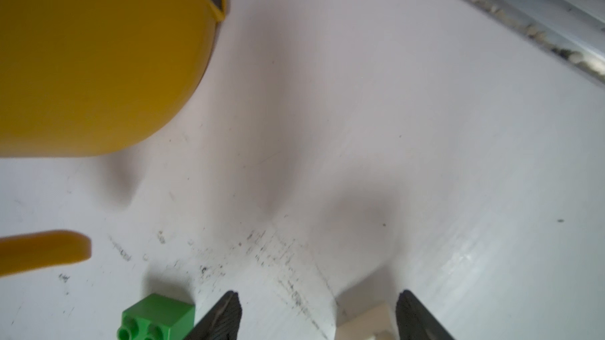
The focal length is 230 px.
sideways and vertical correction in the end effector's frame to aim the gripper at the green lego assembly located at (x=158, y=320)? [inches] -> You'd move 3.5 in left and 1.3 in down.
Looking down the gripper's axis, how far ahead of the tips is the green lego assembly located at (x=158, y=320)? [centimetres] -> 1.3 cm.
